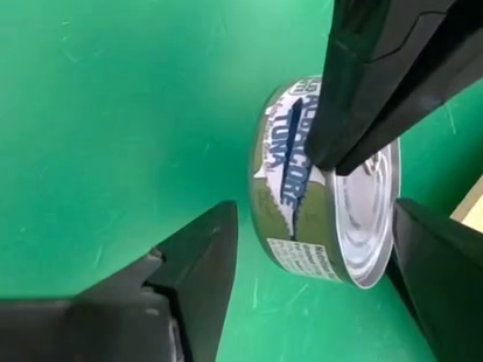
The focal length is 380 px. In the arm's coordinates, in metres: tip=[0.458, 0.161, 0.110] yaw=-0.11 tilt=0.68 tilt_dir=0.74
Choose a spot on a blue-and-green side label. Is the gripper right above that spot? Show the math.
Blue-and-green side label: at (291, 176)
Spot straight below the gripper: (305, 216)
Error right in the image: about -0.003 m
Error up in the image: about 0.012 m
Image right, in the arm's axes = (cos(yaw), sin(yaw)) = (cos(-0.11), sin(-0.11)) = (0.994, -0.110)
Image up, in the arm's axes = (-sin(yaw), cos(yaw)) = (0.110, 0.994)
Move = error right * image right + error up * image up = -0.003 * (0.994, -0.110) + 0.012 * (0.110, 0.994) = (-0.002, 0.012) m
Goal = tip + move = (0.458, 0.161) + (-0.002, 0.012) = (0.456, 0.173) m
Length of the move = sqrt((-0.002)^2 + 0.012^2) = 0.012 m
Lined up (within 0.02 m)? 0.012 < 0.02, so yes
